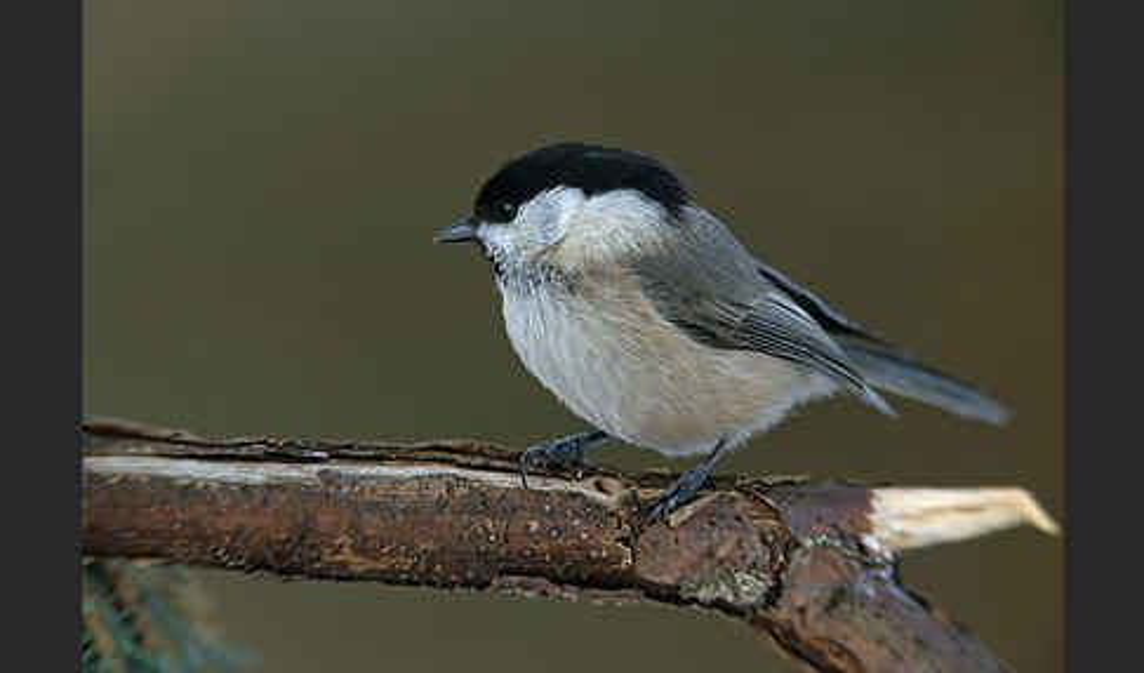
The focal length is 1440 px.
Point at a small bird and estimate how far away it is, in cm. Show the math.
Position in the image: (664, 314)
Edge pixels: (462, 220), (999, 422)
Size in pixels = sqrt((999 - 462)^2 + (422 - 220)^2) = 574 px
Real size: about 10.8 cm
Depth = focal length * real size / size in pixels = 1440 * 10.8 / 574 = 27.1 cm
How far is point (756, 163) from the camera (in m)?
0.32
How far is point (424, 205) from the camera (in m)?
0.30
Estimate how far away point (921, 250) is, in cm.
33.1
